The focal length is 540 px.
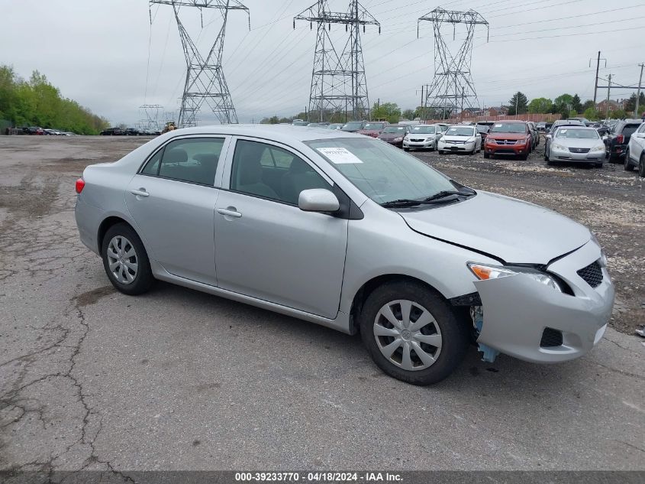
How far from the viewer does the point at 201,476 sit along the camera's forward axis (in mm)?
2680

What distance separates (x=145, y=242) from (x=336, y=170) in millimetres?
2023

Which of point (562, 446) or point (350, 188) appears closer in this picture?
point (562, 446)

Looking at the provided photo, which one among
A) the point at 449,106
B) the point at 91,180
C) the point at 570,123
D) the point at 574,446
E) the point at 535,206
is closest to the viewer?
the point at 574,446

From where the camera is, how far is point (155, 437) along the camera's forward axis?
2990 millimetres

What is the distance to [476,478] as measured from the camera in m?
2.69

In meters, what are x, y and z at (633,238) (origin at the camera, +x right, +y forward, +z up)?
(4.47, 7.71, 0.04)

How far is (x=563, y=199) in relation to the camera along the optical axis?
11562mm

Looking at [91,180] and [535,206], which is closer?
[535,206]

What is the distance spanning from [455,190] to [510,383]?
168 cm

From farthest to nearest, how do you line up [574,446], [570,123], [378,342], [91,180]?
[570,123], [91,180], [378,342], [574,446]

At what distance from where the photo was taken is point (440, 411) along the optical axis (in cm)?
328

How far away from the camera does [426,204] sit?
13.0ft

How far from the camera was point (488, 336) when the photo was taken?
3.27 m

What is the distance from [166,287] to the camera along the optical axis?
542 centimetres

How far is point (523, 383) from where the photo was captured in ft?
11.9

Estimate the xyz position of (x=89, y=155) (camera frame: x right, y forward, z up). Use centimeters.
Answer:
(-1017, 2345, 377)

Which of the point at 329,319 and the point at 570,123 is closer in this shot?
the point at 329,319

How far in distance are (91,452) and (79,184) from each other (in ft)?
11.1

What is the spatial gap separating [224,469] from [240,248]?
1.84 m

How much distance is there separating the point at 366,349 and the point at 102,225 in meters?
2.89

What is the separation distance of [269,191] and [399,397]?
183cm

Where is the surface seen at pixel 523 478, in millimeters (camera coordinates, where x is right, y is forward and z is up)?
(1006, 2689, -1182)
